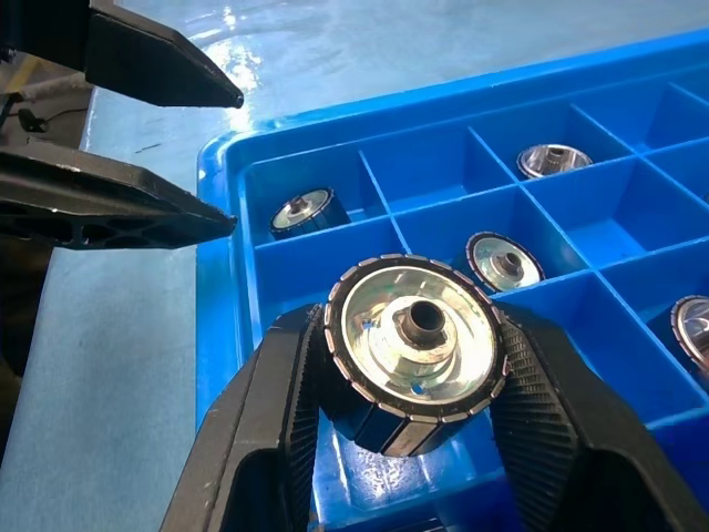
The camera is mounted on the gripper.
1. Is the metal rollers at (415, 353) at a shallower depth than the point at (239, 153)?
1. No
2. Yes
2
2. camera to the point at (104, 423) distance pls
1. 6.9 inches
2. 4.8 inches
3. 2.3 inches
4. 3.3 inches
1
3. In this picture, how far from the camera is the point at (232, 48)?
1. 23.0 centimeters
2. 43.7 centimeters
2
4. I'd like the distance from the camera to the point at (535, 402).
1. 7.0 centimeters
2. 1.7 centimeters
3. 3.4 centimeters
1
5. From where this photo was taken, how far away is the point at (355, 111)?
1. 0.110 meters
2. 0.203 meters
2
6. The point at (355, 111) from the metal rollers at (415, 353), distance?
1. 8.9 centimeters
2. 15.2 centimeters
2
